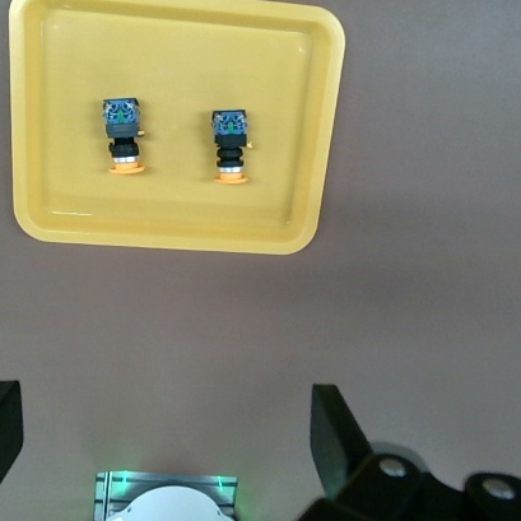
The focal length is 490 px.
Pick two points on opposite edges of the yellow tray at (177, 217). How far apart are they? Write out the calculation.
Physical size ≈ 33.6 cm
Edge pixels: (10, 108), (333, 129)
Size in the image = √((333 - 10)² + (129 - 108)²) = 324 px
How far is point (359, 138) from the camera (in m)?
0.557
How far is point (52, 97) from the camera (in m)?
0.522
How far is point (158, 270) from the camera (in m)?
0.586
